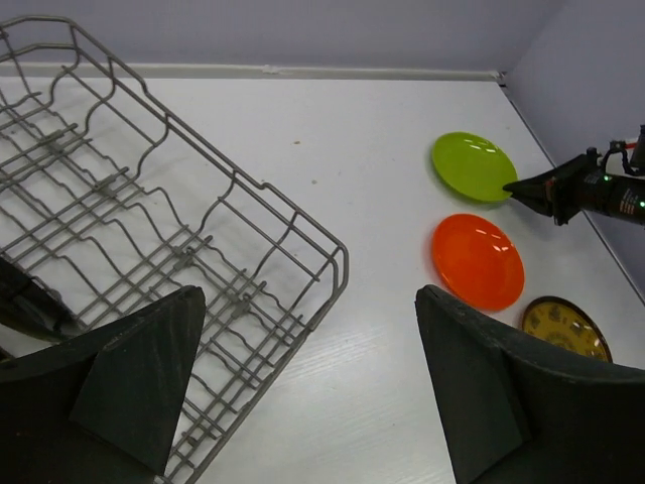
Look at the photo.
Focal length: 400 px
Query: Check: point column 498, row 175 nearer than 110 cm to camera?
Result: Yes.
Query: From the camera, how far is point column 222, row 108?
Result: About 56.1 cm.
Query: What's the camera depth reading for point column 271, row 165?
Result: About 54.0 cm.
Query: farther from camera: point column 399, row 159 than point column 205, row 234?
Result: Yes.
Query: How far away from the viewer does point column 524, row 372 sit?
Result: About 7.0 cm.
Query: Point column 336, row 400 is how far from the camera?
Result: About 42.1 cm.
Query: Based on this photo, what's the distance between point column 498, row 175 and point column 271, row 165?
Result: About 39.0 cm.
